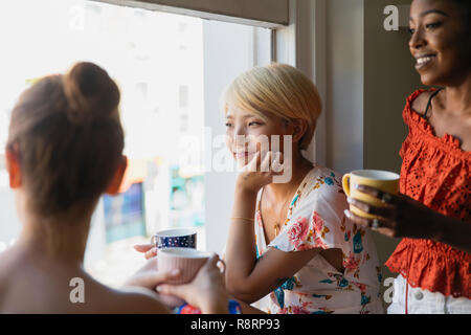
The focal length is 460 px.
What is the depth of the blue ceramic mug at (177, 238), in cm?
94.8
